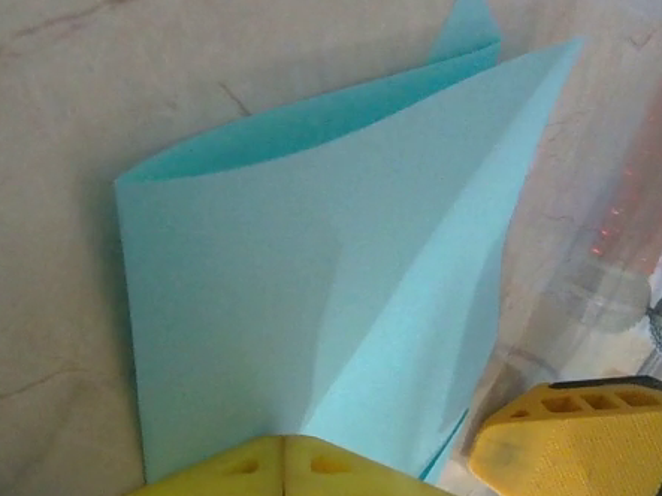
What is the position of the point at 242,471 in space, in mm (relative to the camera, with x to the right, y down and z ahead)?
(-12, 30, 78)

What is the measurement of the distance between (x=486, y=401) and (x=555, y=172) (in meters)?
0.068

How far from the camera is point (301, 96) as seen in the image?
0.235ft

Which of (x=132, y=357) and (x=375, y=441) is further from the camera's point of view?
(x=375, y=441)

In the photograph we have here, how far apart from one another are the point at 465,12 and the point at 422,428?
0.090 meters

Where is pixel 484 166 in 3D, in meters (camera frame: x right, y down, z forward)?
(0.029, -0.015, 0.114)

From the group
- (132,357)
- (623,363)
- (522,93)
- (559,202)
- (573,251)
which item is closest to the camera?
(132,357)

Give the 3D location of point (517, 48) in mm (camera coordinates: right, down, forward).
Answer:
(35, -38, 114)

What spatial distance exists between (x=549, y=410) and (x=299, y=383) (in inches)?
4.94

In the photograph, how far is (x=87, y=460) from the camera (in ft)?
0.209

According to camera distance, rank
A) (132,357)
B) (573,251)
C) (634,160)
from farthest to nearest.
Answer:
(634,160), (573,251), (132,357)

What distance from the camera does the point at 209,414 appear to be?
76mm

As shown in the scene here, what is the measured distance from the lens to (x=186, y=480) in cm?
7.4

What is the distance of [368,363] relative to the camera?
0.346 feet

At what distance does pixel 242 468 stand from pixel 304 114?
0.048 m

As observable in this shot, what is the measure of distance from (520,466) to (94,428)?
0.146 meters

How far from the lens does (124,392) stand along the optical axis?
0.212 ft

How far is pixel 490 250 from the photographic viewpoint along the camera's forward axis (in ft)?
0.436

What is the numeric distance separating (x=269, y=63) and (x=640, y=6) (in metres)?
0.142

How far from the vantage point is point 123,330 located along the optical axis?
0.062 meters

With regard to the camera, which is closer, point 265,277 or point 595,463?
point 265,277

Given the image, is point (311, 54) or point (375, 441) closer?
point (311, 54)

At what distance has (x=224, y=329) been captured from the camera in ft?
0.237
